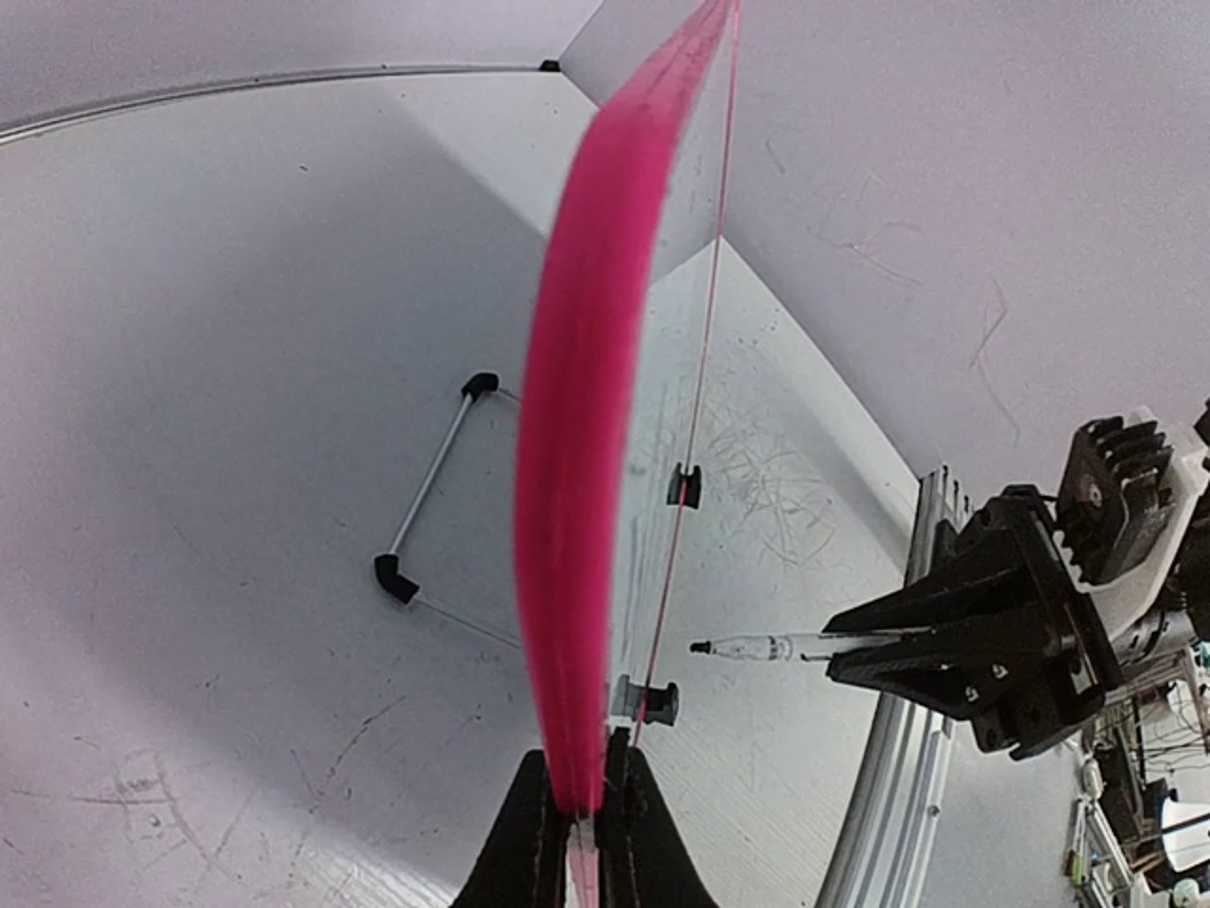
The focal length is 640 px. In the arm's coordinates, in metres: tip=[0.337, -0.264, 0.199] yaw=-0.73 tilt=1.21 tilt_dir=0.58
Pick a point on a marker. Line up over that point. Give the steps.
Marker: pixel (776, 647)
Going straight down, the gripper lands at: (321, 817)
Offset right in the image: about 0.109 m
Offset up in the image: about 0.057 m
Image right, in the arm's axes = (cos(yaw), sin(yaw)) = (cos(-0.73), sin(-0.73)) = (0.745, -0.667)
Image up, in the arm's axes = (-sin(yaw), cos(yaw)) = (0.667, 0.745)
Move = offset right * image right + offset up * image up = 0.109 * (0.745, -0.667) + 0.057 * (0.667, 0.745) = (0.119, -0.030) m
Target = tip + move = (0.337, -0.264) + (0.119, -0.030) = (0.456, -0.294) m
Length of the move = sqrt(0.119^2 + (-0.030)^2) = 0.123 m
Lined up to begin with (within 0.02 m)? 0.123 >= 0.02, so no
